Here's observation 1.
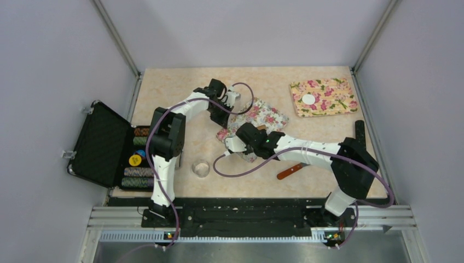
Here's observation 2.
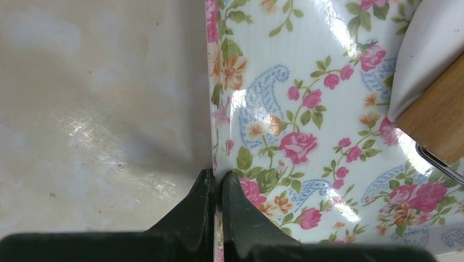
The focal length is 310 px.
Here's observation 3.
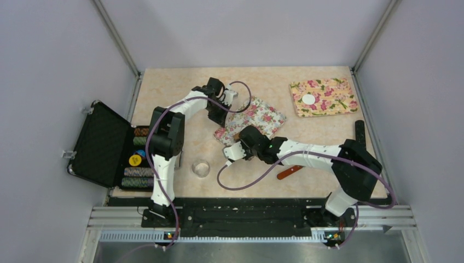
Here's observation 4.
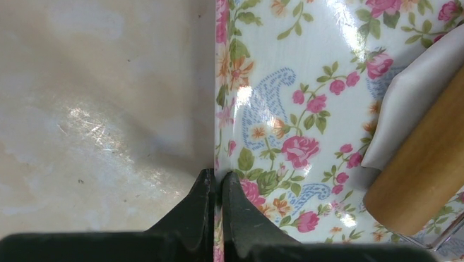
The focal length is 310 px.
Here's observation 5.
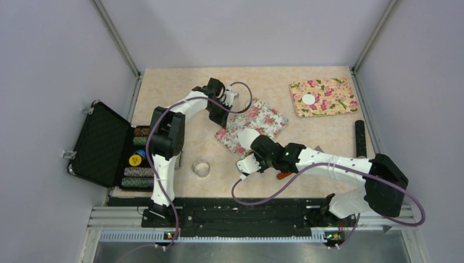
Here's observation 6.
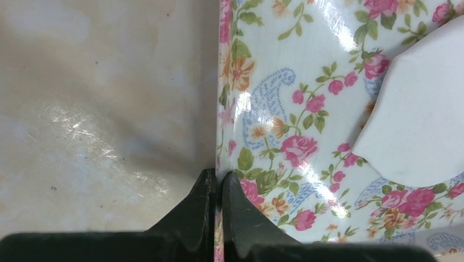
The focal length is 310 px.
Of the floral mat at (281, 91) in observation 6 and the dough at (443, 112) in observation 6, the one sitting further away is the dough.
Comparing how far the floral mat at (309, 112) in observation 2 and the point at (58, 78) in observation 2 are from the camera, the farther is the floral mat at (309, 112) in observation 2.
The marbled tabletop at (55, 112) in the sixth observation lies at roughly 4.6 inches from the camera.
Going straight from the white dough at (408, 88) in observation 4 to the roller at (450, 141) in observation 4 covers 1.2 inches.
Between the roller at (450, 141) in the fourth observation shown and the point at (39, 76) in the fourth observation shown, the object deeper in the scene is the roller at (450, 141) in the fourth observation shown.
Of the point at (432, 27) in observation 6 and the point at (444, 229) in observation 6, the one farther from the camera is the point at (444, 229) in observation 6.
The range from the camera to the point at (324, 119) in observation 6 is 5.9 inches.
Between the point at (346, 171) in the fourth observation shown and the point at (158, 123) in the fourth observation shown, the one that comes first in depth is the point at (158, 123) in the fourth observation shown.
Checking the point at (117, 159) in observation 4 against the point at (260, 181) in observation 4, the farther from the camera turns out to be the point at (260, 181) in observation 4.
